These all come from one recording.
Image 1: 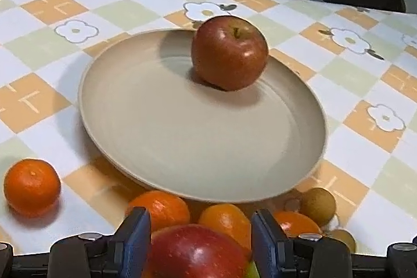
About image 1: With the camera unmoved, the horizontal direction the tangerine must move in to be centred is right.
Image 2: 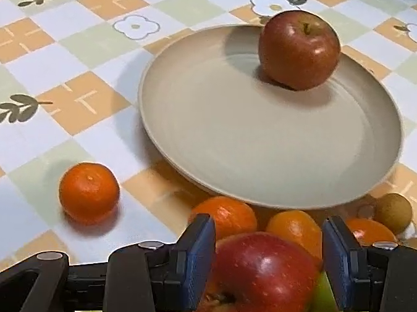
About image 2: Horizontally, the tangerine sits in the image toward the left.
